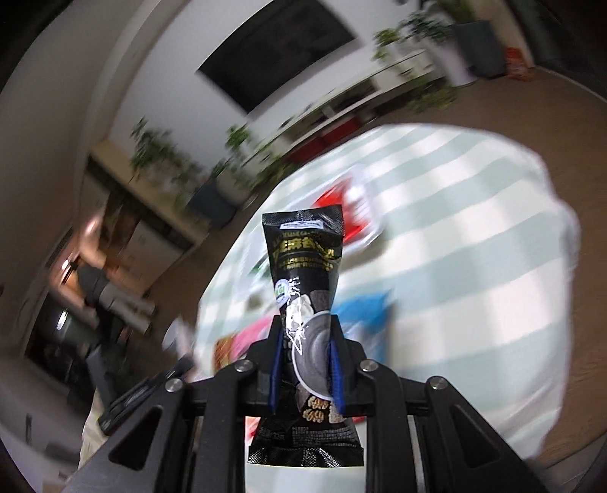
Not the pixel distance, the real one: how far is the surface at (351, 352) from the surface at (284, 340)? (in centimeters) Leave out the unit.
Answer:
3.1
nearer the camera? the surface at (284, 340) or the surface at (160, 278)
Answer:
surface at (284, 340)
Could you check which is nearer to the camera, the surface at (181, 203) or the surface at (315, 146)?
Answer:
surface at (315, 146)
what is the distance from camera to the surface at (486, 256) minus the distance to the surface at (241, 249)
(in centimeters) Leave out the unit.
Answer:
-41.1
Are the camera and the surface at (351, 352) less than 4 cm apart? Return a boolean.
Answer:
false
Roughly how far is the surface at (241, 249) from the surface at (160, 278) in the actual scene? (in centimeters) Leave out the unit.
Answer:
420.2
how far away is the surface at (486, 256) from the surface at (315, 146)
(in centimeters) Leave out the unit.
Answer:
214.6
